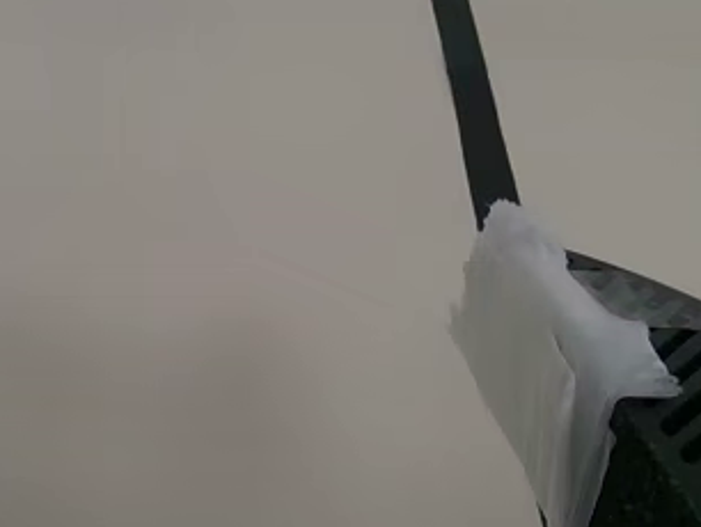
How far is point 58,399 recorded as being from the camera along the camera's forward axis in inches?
11.97

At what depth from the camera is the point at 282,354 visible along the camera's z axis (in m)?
0.33

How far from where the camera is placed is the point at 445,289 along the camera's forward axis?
352 mm

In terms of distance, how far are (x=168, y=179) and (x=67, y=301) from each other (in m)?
0.07

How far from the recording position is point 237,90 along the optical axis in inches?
16.31

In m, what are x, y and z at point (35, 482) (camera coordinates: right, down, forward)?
(-0.103, 0.072, 0.284)

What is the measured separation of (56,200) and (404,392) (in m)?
0.16

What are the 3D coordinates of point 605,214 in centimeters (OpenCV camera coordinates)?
(10.5, -2.0, 38.9)

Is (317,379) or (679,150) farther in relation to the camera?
(679,150)

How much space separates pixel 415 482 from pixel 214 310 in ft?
0.32

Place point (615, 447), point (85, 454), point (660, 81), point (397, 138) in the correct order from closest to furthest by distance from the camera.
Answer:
point (615, 447) → point (85, 454) → point (397, 138) → point (660, 81)

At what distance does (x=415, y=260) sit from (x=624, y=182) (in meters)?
0.11

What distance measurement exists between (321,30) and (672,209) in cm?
18.4

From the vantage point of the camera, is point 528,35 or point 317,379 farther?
point 528,35

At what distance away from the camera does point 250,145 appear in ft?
1.29

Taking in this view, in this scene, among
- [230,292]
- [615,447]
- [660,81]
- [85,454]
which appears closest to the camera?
[615,447]

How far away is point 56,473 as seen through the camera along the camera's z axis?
0.941ft

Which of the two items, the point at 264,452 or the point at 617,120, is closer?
the point at 264,452

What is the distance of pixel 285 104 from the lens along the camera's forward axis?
1.350ft

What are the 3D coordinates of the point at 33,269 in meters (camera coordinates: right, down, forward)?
(-0.123, 0.002, 0.338)

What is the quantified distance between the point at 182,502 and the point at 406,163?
0.18 meters

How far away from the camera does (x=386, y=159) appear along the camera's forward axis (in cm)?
39.5

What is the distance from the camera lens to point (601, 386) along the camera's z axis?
89 mm
